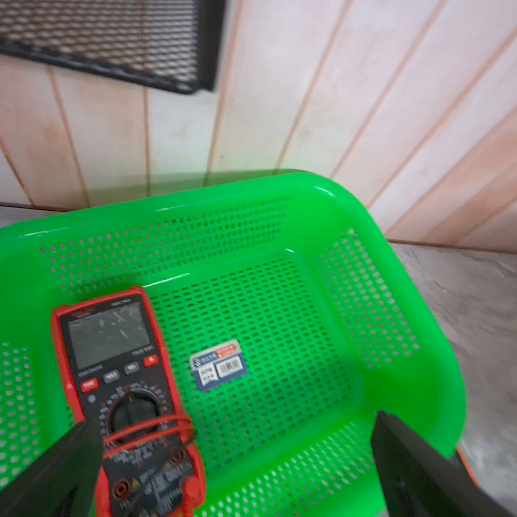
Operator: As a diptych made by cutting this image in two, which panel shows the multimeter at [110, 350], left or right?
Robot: left
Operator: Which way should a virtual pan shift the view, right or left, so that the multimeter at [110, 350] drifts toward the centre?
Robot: left
